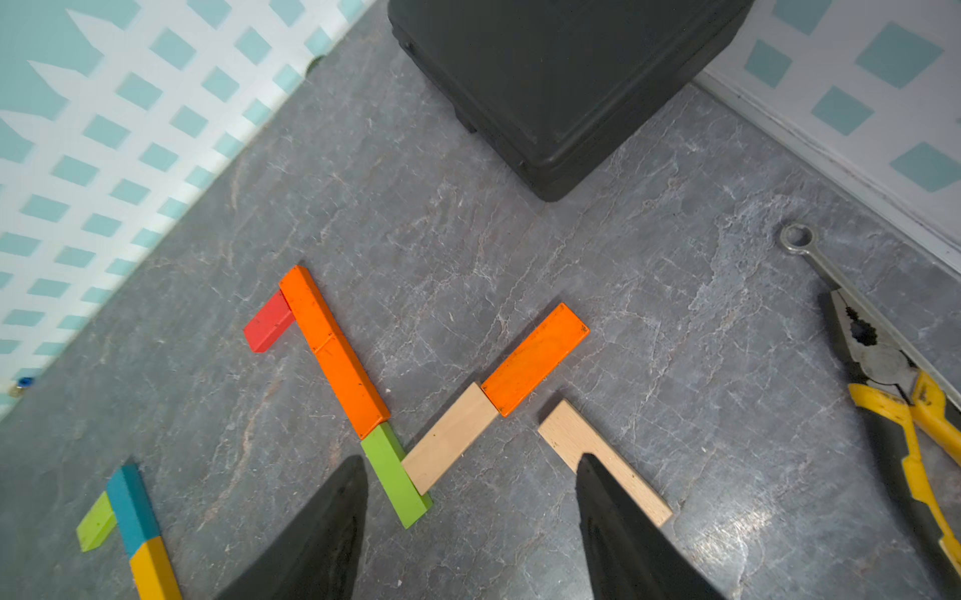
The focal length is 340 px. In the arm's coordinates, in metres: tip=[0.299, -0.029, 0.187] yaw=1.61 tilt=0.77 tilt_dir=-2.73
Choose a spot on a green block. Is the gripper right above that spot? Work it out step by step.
Green block: pixel (395, 472)
Where the gripper would land: (549, 420)
Error right in the image ≈ -0.129 m
Error up in the image ≈ -0.043 m
Image right, in the arm's axes = (cos(yaw), sin(yaw)) = (cos(1.61), sin(1.61)) = (-0.039, 0.999)
Image up, in the arm's axes = (-sin(yaw), cos(yaw)) = (-0.999, -0.039)
Move = error right × image right + error up × image up = -0.129 × (-0.039, 0.999) + (-0.043) × (-0.999, -0.039) = (0.048, -0.127) m
Target = tip + move = (0.299, -0.029) + (0.048, -0.127) = (0.347, -0.156) m
Length of the move = √(0.048² + (-0.127)²) = 0.136 m
Lined up (within 0.02 m)? 0.136 ≥ 0.02, so no
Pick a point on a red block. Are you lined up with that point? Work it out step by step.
Red block: pixel (268, 322)
Where the gripper would land: (549, 420)
Error right in the image ≈ -0.286 m
Error up in the image ≈ 0.081 m
Image right, in the arm's axes = (cos(yaw), sin(yaw)) = (cos(1.61), sin(1.61)) = (-0.039, 0.999)
Image up, in the arm's axes = (-sin(yaw), cos(yaw)) = (-0.999, -0.039)
Move = error right × image right + error up × image up = -0.286 × (-0.039, 0.999) + 0.081 × (-0.999, -0.039) = (-0.070, -0.289) m
Target = tip + move = (0.299, -0.029) + (-0.070, -0.289) = (0.229, -0.318) m
Length of the move = √((-0.070)² + (-0.289)²) = 0.297 m
Lined up (within 0.02 m)? 0.297 ≥ 0.02, so no
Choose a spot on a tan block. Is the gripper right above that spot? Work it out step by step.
Tan block: pixel (450, 438)
Where the gripper would land: (549, 420)
Error right in the image ≈ -0.079 m
Error up in the image ≈ -0.015 m
Image right, in the arm's axes = (cos(yaw), sin(yaw)) = (cos(1.61), sin(1.61)) = (-0.039, 0.999)
Image up, in the arm's axes = (-sin(yaw), cos(yaw)) = (-0.999, -0.039)
Move = error right × image right + error up × image up = -0.079 × (-0.039, 0.999) + (-0.015) × (-0.999, -0.039) = (0.018, -0.078) m
Target = tip + move = (0.299, -0.029) + (0.018, -0.078) = (0.317, -0.107) m
Length of the move = √(0.018² + (-0.078)²) = 0.080 m
Lined up (within 0.02 m)? 0.080 ≥ 0.02, so no
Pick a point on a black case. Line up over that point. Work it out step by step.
Black case: pixel (562, 78)
Where the gripper would land: (549, 420)
Error right in the image ≈ 0.028 m
Error up in the image ≈ 0.219 m
Image right, in the arm's axes = (cos(yaw), sin(yaw)) = (cos(1.61), sin(1.61)) = (-0.039, 0.999)
Image up, in the arm's axes = (-sin(yaw), cos(yaw)) = (-0.999, -0.039)
Move = error right × image right + error up × image up = 0.028 × (-0.039, 0.999) + 0.219 × (-0.999, -0.039) = (-0.220, 0.019) m
Target = tip + move = (0.299, -0.029) + (-0.220, 0.019) = (0.079, -0.010) m
Length of the move = √((-0.220)² + 0.019²) = 0.221 m
Lined up already (within 0.02 m)? 0.221 ≥ 0.02, so no
